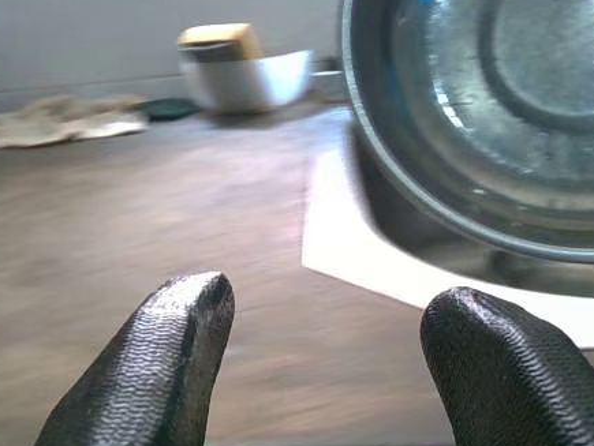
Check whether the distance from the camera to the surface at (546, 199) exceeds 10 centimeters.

yes

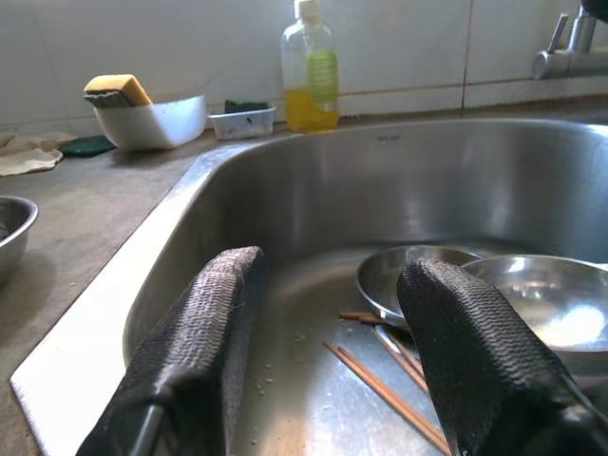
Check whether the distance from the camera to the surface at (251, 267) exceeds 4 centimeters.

yes

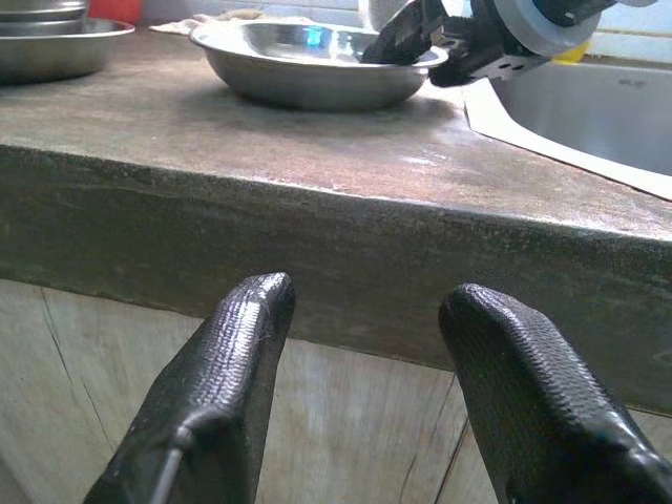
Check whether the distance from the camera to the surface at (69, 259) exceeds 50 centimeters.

no

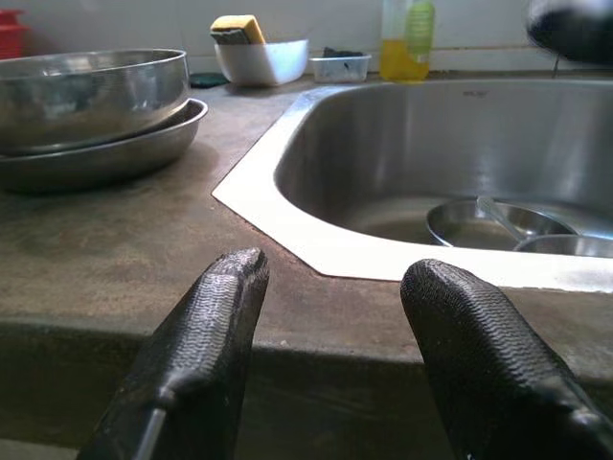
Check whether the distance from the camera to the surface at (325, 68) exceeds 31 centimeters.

yes

